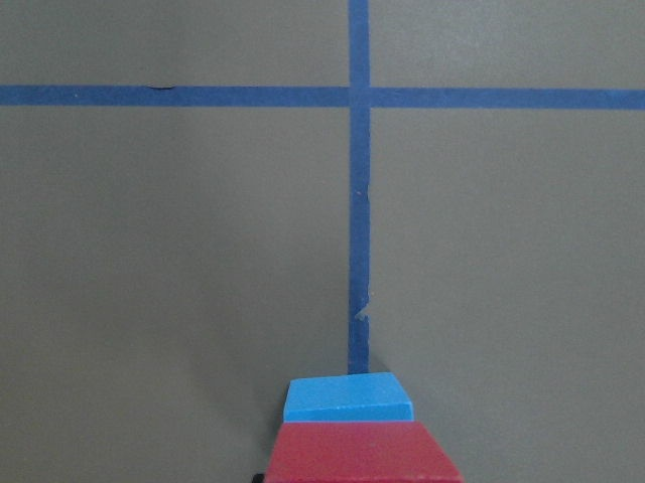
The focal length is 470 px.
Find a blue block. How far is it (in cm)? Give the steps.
Location: (375, 396)
Edges: (287, 399), (408, 396)
Apparent size = √((408 - 287)² + (399 - 396)²) = 121 px
Real size ≈ 4.8 cm
Distance from the camera = focal length × real size / apparent size = 470 × 4.8 / 121 = 18.6 cm
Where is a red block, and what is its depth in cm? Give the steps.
Location: (388, 452)
Edges: (273, 452), (443, 452)
Apparent size = 443 - 273 = 170 px
Real size ≈ 5.0 cm
Distance from the camera = focal length × real size / apparent size = 470 × 5.0 / 170 = 13.8 cm
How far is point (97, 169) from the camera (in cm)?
22.2
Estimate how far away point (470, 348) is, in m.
0.223
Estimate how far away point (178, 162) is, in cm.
22.3
